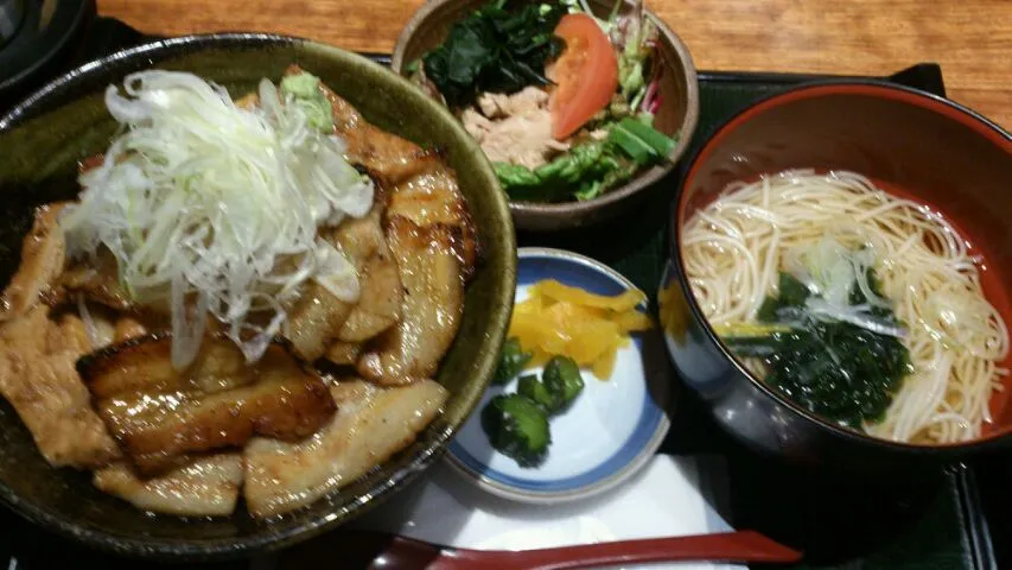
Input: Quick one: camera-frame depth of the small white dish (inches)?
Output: About 16.7 inches.
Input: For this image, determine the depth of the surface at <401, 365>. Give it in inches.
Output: About 13.4 inches.
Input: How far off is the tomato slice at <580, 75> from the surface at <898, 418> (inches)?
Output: About 7.6 inches.
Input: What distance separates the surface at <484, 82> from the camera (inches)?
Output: About 19.1 inches.
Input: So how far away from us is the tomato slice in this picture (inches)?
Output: About 19.0 inches.
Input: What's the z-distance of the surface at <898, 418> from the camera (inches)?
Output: About 15.5 inches.
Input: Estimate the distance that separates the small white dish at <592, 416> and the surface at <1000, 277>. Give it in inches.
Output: About 6.4 inches.
